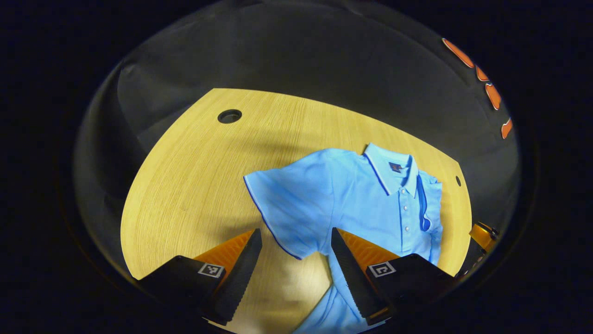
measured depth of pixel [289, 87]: 0.323 m
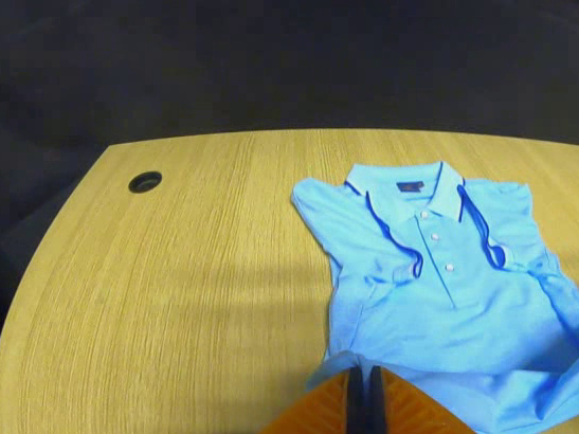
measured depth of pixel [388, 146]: 0.539 m
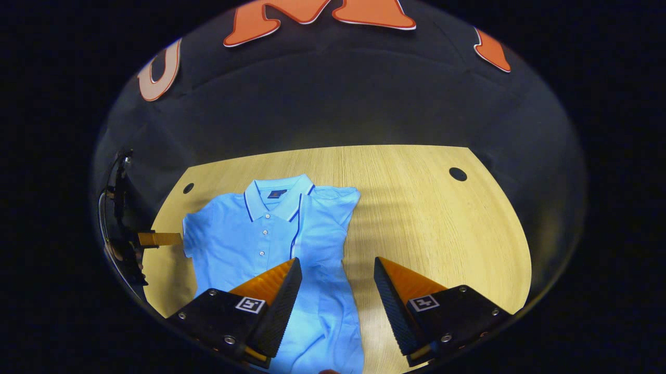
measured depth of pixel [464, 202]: 0.278 m
